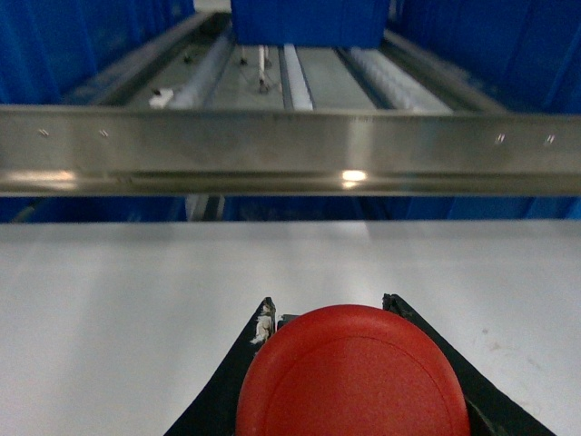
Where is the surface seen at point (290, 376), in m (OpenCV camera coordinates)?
(-0.001, 0.025, 0.061)

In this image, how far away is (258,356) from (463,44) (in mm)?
697

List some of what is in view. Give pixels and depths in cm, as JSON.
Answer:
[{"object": "red button", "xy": [353, 372], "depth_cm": 6.1}, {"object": "steel rail", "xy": [290, 150], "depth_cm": 38.0}]

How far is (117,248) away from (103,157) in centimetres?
12.9

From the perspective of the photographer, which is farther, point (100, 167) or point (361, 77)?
point (361, 77)

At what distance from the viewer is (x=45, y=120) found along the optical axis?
13.52 inches

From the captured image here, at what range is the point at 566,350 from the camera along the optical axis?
391mm

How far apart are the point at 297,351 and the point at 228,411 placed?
0.015 metres

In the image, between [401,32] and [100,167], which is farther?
[401,32]

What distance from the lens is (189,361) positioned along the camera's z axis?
0.357 meters

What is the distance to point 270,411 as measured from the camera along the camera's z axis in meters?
0.067

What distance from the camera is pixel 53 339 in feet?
1.201

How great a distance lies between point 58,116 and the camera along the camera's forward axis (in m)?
0.342

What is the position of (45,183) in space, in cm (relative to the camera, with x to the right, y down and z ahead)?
(-26.8, -4.7, 38.7)

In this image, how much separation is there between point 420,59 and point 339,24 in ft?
0.724

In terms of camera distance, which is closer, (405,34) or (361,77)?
(361,77)

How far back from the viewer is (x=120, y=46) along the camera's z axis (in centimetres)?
52.7

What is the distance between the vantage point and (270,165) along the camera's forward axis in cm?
39.0
